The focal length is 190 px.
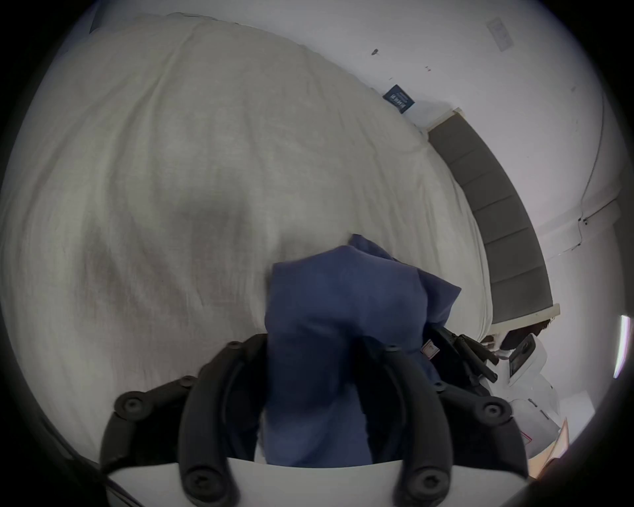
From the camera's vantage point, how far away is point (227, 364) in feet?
0.22

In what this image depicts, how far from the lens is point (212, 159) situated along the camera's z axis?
11.5 centimetres

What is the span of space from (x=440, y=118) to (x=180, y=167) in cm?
137.9

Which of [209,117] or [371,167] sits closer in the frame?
[209,117]

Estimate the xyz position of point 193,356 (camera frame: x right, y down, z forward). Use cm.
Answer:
(-6.7, 5.5, 7.7)

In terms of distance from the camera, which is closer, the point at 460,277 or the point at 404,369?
the point at 404,369

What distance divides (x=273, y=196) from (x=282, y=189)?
0.01 meters

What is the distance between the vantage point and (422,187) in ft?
1.21

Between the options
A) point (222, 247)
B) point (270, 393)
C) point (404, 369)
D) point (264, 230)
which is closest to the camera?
point (404, 369)

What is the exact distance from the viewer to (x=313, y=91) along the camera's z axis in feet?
0.80

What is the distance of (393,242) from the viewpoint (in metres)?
0.22

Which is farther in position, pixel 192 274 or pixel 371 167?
pixel 371 167

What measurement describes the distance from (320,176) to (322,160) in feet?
0.08

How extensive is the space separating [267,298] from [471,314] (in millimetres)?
533

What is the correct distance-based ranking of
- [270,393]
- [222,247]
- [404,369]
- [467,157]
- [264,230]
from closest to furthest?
[404,369]
[270,393]
[222,247]
[264,230]
[467,157]

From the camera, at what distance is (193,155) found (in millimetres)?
106

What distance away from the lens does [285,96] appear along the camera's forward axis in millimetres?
190

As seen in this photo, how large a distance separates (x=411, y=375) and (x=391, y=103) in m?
1.26

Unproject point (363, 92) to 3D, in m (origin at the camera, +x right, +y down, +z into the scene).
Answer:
(0.156, -0.548, 0.466)

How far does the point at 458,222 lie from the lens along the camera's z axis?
0.51 meters

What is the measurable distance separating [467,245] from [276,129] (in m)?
0.65

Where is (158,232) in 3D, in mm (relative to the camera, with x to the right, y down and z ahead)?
(-92, -13, 84)

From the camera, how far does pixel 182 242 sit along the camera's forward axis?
0.302ft
